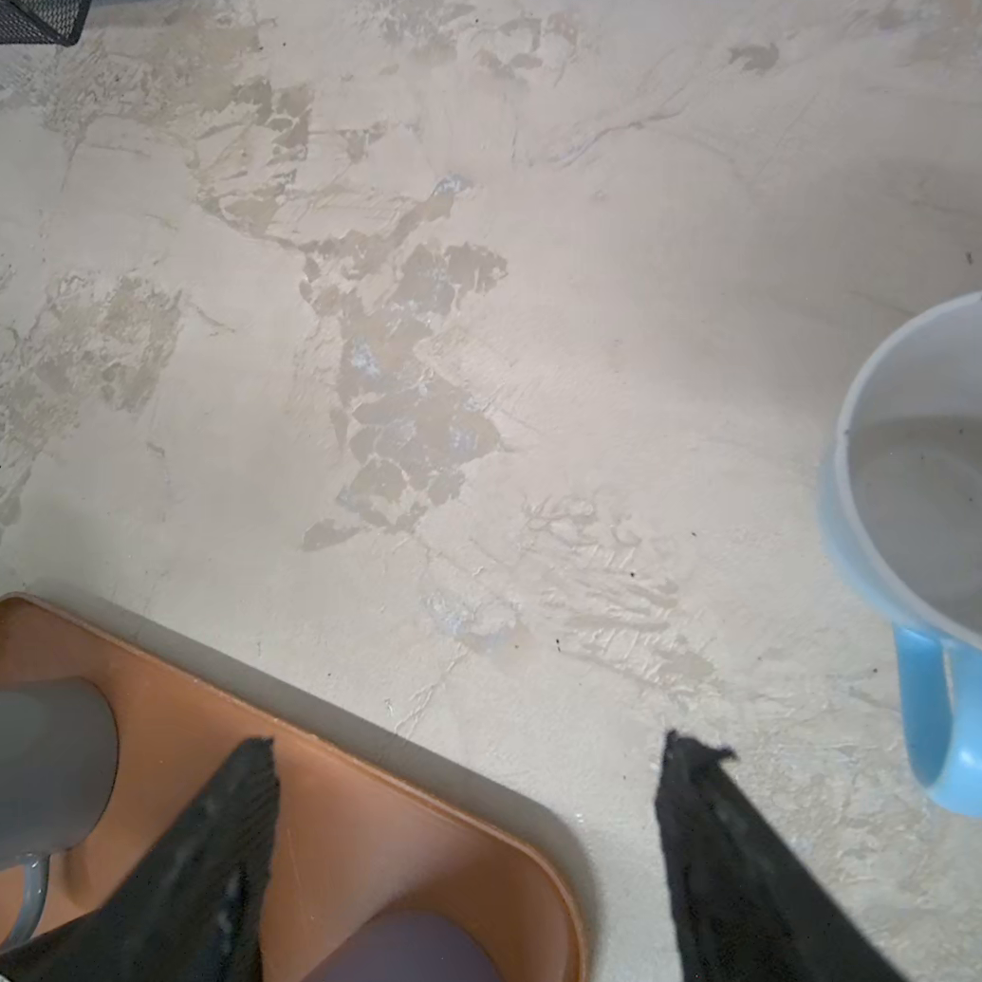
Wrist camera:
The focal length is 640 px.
In a per-half count of items, which half's total, left or right, does the blue handle add to?
right

Would a small leftward step of the gripper, as seen by the wrist camera, shrink its side-to-side gap to the blue handle?
no

